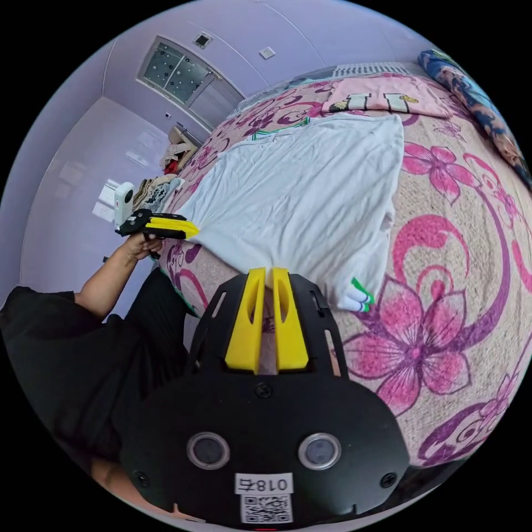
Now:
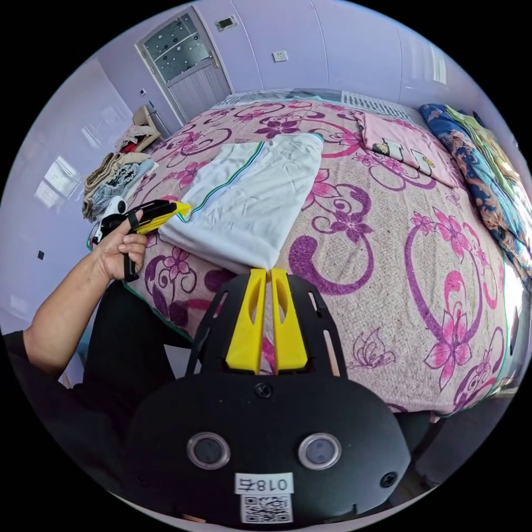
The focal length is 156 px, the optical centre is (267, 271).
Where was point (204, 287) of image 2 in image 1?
[185, 261]
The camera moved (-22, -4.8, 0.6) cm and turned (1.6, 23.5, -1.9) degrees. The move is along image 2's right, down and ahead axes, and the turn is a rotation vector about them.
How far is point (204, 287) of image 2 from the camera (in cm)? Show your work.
Same point in image 1: (185, 261)
Lens distortion: too large to triangulate
Depth by eye ≈ 23.4 cm
